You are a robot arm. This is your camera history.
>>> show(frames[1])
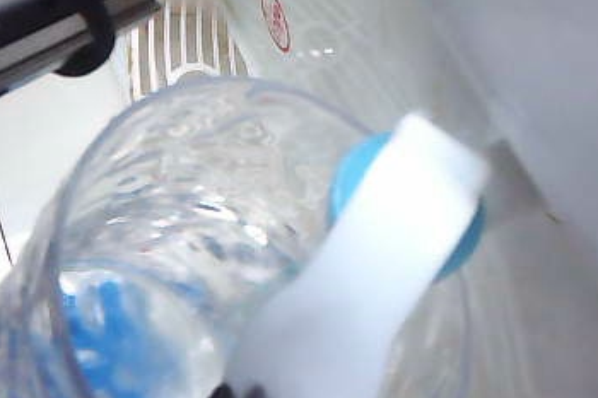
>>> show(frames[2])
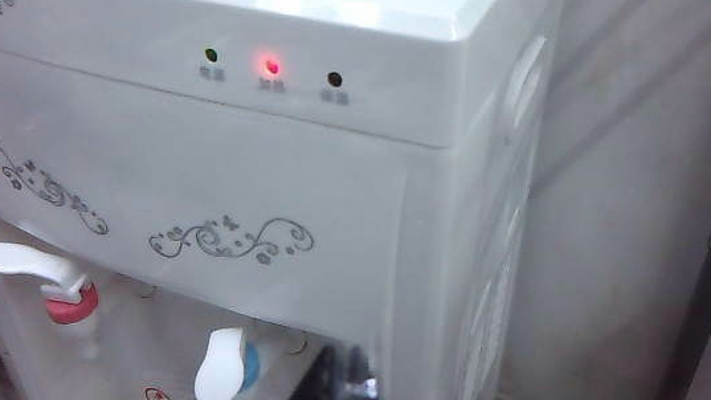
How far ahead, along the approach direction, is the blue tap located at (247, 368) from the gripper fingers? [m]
Looks like 0.116 m.

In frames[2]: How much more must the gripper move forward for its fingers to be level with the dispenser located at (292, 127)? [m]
It's 0.117 m.

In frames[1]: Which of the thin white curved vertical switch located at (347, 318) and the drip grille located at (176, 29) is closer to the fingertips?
Should be the thin white curved vertical switch.

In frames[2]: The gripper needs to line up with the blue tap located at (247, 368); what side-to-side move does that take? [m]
Approximately 0.062 m to the left.

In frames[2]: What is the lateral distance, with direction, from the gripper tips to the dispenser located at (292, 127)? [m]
0.029 m to the left, more or less.

